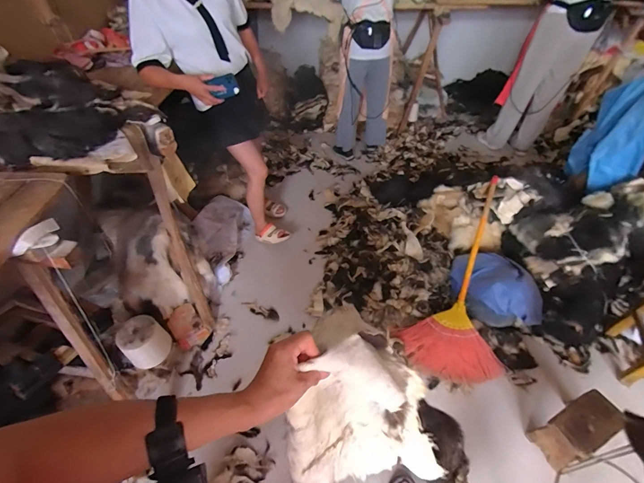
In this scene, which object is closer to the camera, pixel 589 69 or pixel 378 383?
pixel 378 383

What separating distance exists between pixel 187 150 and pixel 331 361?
1.633 meters

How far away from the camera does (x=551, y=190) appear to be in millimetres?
1538

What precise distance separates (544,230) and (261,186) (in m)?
1.264

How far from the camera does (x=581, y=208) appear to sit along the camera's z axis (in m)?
1.413

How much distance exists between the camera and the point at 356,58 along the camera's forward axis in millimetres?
1800

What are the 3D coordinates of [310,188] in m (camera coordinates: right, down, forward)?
(-0.075, -0.340, 2.121)

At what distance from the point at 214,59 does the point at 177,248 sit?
734 mm

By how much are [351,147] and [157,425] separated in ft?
7.022

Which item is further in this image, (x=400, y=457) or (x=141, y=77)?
(x=141, y=77)

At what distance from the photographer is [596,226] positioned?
1.309m

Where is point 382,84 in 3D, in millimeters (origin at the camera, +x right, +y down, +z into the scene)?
(355, -925, 1952)

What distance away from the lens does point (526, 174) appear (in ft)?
5.040

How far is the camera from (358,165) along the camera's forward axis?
223.0cm

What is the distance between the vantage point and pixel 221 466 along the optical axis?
113.3 centimetres

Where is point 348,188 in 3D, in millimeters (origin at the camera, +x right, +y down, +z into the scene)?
(163, -331, 2084)

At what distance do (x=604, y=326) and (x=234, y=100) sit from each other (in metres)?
1.918

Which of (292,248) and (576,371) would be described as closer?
(576,371)

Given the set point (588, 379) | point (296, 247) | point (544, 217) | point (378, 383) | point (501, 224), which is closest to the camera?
point (378, 383)

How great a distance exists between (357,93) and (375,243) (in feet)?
3.216

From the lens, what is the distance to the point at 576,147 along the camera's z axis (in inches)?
63.57

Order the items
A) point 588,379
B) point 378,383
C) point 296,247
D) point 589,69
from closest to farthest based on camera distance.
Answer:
1. point 378,383
2. point 588,379
3. point 296,247
4. point 589,69

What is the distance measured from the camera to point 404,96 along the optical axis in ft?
7.893
